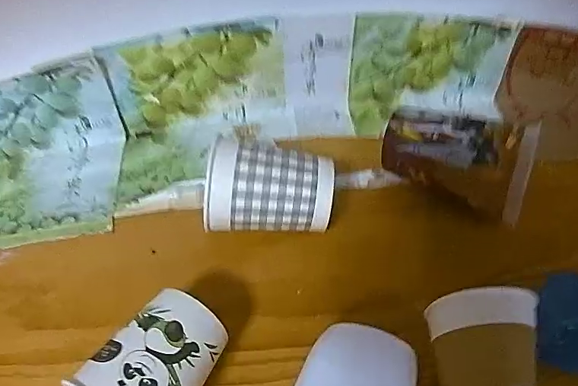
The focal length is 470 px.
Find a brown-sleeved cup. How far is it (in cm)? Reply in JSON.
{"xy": [483, 360], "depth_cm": 23.8}
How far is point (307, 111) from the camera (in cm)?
42.1
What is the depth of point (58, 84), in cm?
34.9
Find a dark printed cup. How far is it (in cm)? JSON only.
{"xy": [460, 165], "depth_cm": 31.8}
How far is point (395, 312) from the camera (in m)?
0.317
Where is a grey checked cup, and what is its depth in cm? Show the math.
Position in the image: (269, 195)
Endpoints: (203, 183), (335, 194)
Apparent size = √((335 − 203)² + (194 − 183)²) = 132 px
True size ≈ 8.8 cm
Distance from the camera = focal length × true size / apparent size = 470 × 8.8 / 132 = 31.3 cm
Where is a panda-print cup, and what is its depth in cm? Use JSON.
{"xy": [147, 367], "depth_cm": 23.3}
